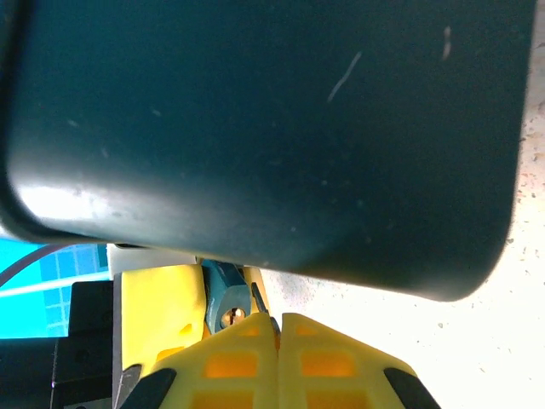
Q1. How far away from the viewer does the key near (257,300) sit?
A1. 0.134m

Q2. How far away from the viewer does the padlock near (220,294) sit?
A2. 0.108m

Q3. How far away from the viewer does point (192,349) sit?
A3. 0.071m

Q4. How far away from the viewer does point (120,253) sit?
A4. 0.182m

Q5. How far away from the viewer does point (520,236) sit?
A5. 0.113m

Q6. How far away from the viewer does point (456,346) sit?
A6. 0.148m

